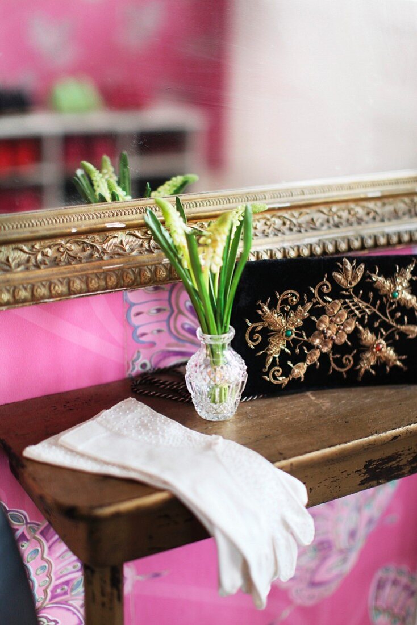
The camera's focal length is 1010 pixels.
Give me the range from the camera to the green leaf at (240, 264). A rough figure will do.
roughly 89 centimeters
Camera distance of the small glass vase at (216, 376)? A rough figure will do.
roughly 90 centimeters
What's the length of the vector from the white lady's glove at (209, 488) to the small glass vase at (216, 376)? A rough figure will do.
roughly 13 centimeters
